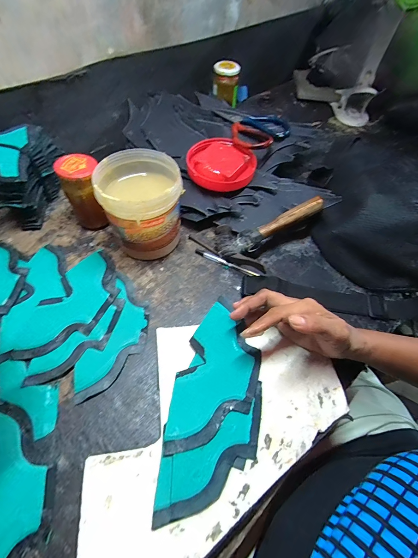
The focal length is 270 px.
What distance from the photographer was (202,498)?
0.875 feet

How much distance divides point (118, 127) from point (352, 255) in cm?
55.5

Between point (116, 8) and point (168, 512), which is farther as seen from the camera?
point (116, 8)

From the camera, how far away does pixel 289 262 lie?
0.470 metres

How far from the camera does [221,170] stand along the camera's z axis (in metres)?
0.469

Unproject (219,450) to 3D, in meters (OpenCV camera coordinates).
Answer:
(0.011, 0.179, 0.286)

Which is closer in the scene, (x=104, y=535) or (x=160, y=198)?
(x=104, y=535)

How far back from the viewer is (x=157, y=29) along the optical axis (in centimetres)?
54.6

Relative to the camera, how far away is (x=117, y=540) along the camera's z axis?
24.9 cm

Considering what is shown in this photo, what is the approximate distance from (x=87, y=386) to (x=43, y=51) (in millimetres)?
539

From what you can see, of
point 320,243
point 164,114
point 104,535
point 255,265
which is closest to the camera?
point 104,535

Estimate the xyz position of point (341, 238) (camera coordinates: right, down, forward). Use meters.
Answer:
(0.214, -0.065, 0.441)

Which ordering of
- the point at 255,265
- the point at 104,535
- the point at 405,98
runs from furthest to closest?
the point at 405,98
the point at 255,265
the point at 104,535

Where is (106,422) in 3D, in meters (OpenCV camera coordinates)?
(-0.121, 0.169, 0.323)

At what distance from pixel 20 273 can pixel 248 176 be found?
40.3 centimetres

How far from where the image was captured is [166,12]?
1.772 feet

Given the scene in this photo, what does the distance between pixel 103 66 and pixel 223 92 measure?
283 millimetres

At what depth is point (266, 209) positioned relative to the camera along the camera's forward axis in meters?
0.485

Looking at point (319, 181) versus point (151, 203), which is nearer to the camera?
point (151, 203)

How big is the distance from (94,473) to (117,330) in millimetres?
163

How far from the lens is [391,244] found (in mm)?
409

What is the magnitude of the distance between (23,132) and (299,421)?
592 millimetres

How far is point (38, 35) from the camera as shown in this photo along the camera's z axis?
439 millimetres
